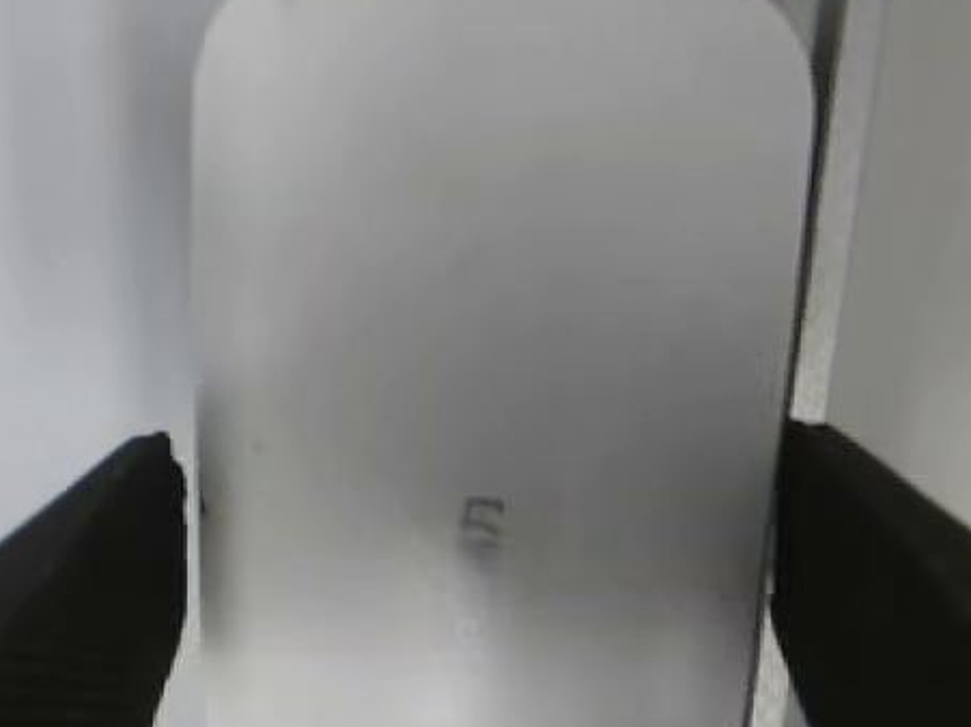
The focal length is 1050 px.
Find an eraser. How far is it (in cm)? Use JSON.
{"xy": [502, 274], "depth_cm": 10.7}
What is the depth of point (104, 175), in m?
0.14
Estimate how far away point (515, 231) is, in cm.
10.6
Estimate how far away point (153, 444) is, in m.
0.11
